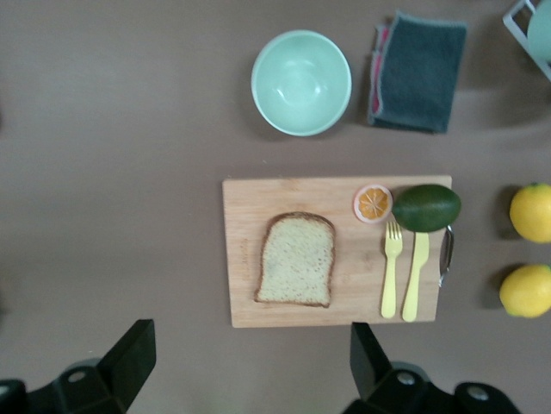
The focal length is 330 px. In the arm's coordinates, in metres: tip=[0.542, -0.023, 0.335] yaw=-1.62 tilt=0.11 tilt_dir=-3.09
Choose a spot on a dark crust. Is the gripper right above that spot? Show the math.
Dark crust: pixel (295, 215)
Going straight down, the gripper lands at: (265, 199)
Gap right in the image ≈ 0.044 m
Gap up in the image ≈ -0.024 m
Image right, in the arm's axes = (cos(yaw), sin(yaw)) = (cos(-1.62), sin(-1.62)) = (-0.049, -0.999)
Image up, in the arm's axes = (-sin(yaw), cos(yaw)) = (0.999, -0.049)
Move = gap right × image right + gap up × image up = 0.044 × (-0.049, -0.999) + (-0.024) × (0.999, -0.049) = (-0.026, -0.043) m
New position = tip + move = (0.542, -0.023) + (-0.026, -0.043) = (0.516, -0.066) m
Distance to move = √((-0.026)² + (-0.043)²) = 0.050 m
Lined up (within 0.02 m)? 0.050 ≥ 0.02, so no
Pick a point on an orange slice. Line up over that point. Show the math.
Orange slice: pixel (374, 197)
Going straight down, the gripper lands at: (265, 199)
Gap right in the image ≈ 0.156 m
Gap up in the image ≈ 0.001 m
Image right, in the arm's axes = (cos(yaw), sin(yaw)) = (cos(-1.62), sin(-1.62)) = (-0.049, -0.999)
Image up, in the arm's axes = (-sin(yaw), cos(yaw)) = (0.999, -0.049)
Move = gap right × image right + gap up × image up = 0.156 × (-0.049, -0.999) + 0.001 × (0.999, -0.049) = (-0.007, -0.156) m
New position = tip + move = (0.542, -0.023) + (-0.007, -0.156) = (0.535, -0.179) m
Distance to move = √((-0.007)² + (-0.156)²) = 0.156 m
Lined up already (within 0.02 m)? 0.156 ≥ 0.02, so no
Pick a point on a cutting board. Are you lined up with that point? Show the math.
Cutting board: pixel (253, 202)
Going straight down, the gripper lands at: (265, 199)
Gap right in the image ≈ -0.017 m
Gap up in the image ≈ -0.004 m
Image right, in the arm's axes = (cos(yaw), sin(yaw)) = (cos(-1.62), sin(-1.62)) = (-0.049, -0.999)
Image up, in the arm's axes = (-sin(yaw), cos(yaw)) = (0.999, -0.049)
Move = gap right × image right + gap up × image up = -0.017 × (-0.049, -0.999) + (-0.004) × (0.999, -0.049) = (-0.003, 0.017) m
New position = tip + move = (0.542, -0.023) + (-0.003, 0.017) = (0.539, -0.006) m
Distance to move = √((-0.003)² + 0.017²) = 0.017 m
Lined up (within 0.02 m)? 0.017 < 0.02, so yes
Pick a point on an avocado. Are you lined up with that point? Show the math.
Avocado: pixel (427, 207)
Going straight down, the gripper lands at: (265, 199)
Gap right in the image ≈ 0.209 m
Gap up in the image ≈ -0.002 m
Image right, in the arm's axes = (cos(yaw), sin(yaw)) = (cos(-1.62), sin(-1.62)) = (-0.049, -0.999)
Image up, in the arm's axes = (-sin(yaw), cos(yaw)) = (0.999, -0.049)
Move = gap right × image right + gap up × image up = 0.209 × (-0.049, -0.999) + (-0.002) × (0.999, -0.049) = (-0.012, -0.209) m
New position = tip + move = (0.542, -0.023) + (-0.012, -0.209) = (0.530, -0.232) m
Distance to move = √((-0.012)² + (-0.209)²) = 0.209 m
Lined up (within 0.02 m)? 0.209 ≥ 0.02, so no
